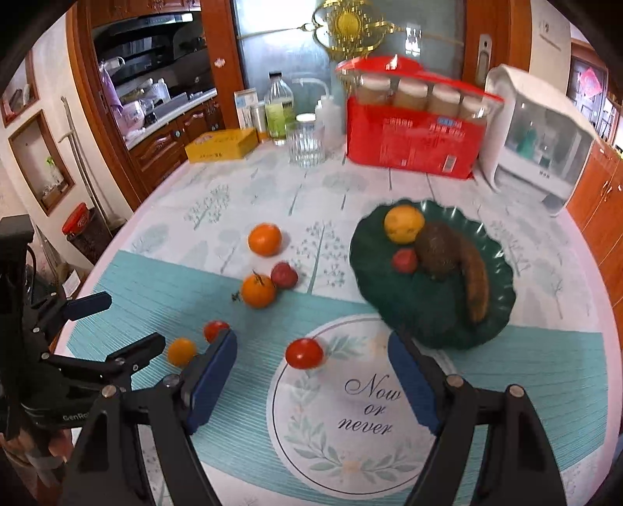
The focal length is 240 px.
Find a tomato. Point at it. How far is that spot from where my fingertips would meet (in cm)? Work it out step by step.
Where the fingertips would meet: pixel (314, 333), depth: about 12.9 cm
Tomato: pixel (303, 353), depth: about 21.8 cm
Forward = object depth - fingertip depth = 21.8 - 12.9 = 8.9 cm
Right of the fingertips: about -0.9 cm
Down from the fingertips: about 4.6 cm
Straight-line distance = sqrt(forward^2 + right^2 + down^2) = sqrt(8.9^2 + (-0.9)^2 + 4.6^2) = 10.1 cm
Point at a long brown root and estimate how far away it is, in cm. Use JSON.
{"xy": [467, 273], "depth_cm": 25.0}
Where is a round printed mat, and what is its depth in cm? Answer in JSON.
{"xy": [350, 409], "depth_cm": 20.2}
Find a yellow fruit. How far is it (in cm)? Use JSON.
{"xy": [404, 225], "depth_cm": 28.4}
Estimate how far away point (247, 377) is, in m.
0.228
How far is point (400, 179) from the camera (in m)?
0.428
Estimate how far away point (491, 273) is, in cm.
26.3
